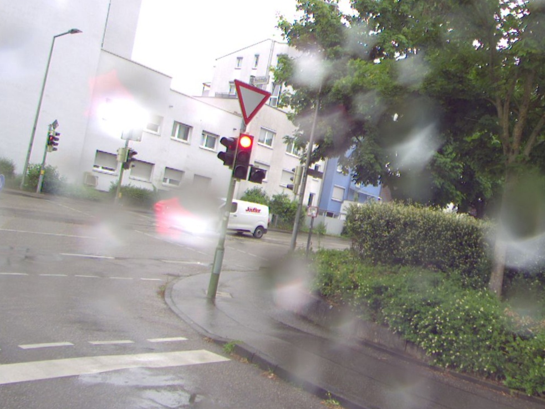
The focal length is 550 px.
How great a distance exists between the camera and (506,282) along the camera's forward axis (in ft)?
27.3

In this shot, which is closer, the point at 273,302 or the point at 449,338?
the point at 449,338

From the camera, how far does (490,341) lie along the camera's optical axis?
6.14 m

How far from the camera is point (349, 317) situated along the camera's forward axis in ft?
26.4

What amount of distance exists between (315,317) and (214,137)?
120ft

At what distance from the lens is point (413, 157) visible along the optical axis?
14.9 metres

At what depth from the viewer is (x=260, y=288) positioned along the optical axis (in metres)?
13.5

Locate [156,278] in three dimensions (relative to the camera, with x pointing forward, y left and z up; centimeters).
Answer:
(1314, 261, -166)

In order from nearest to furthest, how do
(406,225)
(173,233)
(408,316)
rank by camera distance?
(408,316) < (406,225) < (173,233)

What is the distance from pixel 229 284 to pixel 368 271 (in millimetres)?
4709

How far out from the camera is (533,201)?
75.8 ft

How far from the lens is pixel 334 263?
10.5 metres

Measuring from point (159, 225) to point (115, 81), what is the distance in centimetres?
1318

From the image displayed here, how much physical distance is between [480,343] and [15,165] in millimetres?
32595

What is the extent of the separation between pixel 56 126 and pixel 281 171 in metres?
20.7

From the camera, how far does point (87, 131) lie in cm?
3717

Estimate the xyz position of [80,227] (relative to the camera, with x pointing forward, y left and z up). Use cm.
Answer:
(2193, 702, -86)

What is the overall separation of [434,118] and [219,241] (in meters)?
18.9

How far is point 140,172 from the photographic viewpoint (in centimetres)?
4043

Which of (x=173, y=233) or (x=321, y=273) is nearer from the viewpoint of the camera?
(x=321, y=273)

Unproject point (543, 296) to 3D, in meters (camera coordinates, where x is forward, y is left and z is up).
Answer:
(7.45, -3.95, -1.29)

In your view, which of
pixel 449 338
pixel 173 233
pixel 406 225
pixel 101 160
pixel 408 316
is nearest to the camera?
pixel 449 338
